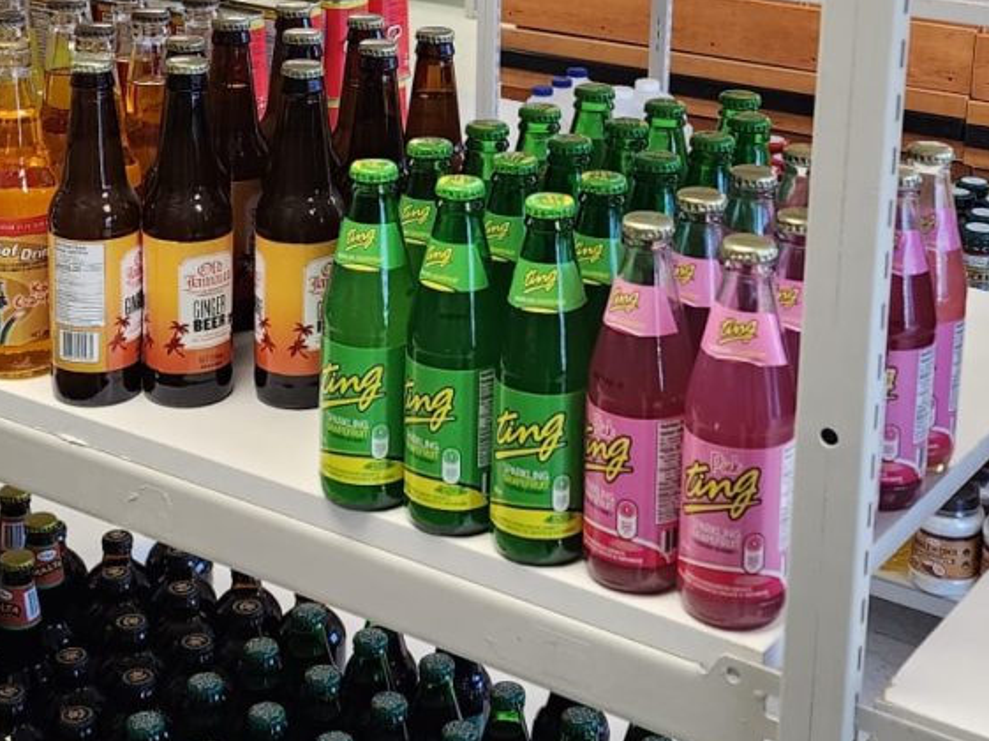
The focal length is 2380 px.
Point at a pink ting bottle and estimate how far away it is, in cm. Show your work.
Location: (737, 450)
Endpoints: (730, 623), (750, 232)
Span in pixels = √((750 - 730)² + (623 - 232)²) = 392 px
Physical span ≈ 20.0 cm
Depth = focal length × physical span / span in pixels = 2380 × 20.0 / 392 = 121.4 cm
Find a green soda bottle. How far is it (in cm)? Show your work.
Location: (542, 394)
Endpoints: (535, 563), (550, 191)
Span in pixels = √((550 - 535)² + (563 - 191)²) = 372 px
Physical span ≈ 20.2 cm
Depth = focal length × physical span / span in pixels = 2380 × 20.2 / 372 = 129.2 cm
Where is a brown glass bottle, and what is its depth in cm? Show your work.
Location: (94, 247)
Endpoints: (94, 43), (97, 401)
Span in pixels = √((97 - 94)² + (401 - 43)²) = 358 px
Physical span ≈ 22.5 cm
Depth = focal length × physical span / span in pixels = 2380 × 22.5 / 358 = 149.6 cm
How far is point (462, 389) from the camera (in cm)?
132.4
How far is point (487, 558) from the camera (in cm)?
129.9
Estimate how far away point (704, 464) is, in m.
1.213
